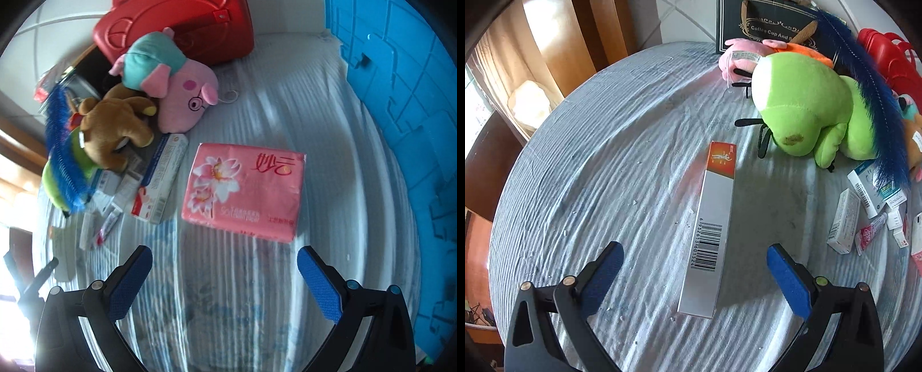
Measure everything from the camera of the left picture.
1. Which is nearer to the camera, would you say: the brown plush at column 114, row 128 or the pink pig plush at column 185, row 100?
The brown plush.
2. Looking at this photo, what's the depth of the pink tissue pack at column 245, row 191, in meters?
0.161m.
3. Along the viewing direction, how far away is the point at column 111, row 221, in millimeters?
245mm.
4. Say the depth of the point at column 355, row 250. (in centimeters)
15.6cm.
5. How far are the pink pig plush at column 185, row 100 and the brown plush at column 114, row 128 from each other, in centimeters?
10.7cm.
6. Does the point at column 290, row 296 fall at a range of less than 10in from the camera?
Yes.
